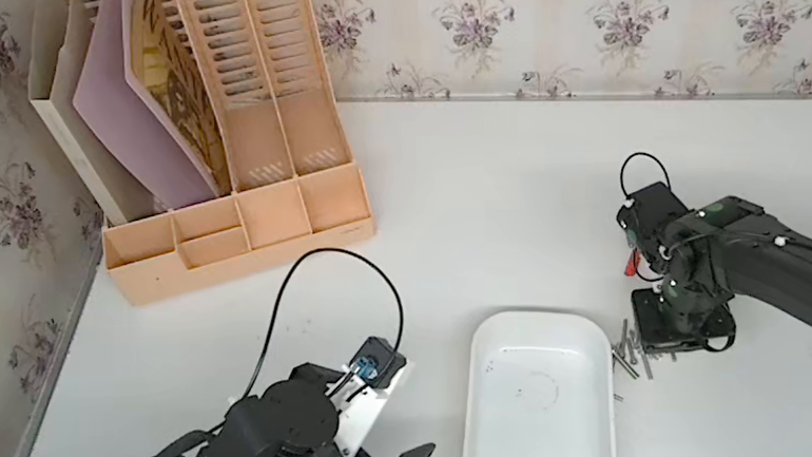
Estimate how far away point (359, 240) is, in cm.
103.8
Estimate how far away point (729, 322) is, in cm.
82.9
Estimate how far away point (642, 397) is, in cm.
92.3
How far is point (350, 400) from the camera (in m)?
0.591
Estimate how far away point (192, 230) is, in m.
0.993
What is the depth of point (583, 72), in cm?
124.0
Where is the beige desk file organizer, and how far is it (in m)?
(234, 44), 1.120 m
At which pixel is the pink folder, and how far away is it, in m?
(161, 165), 0.935 m
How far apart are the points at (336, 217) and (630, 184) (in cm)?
43.3
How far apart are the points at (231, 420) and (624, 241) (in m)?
0.667
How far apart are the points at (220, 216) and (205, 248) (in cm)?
4.4
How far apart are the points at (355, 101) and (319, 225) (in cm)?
29.4
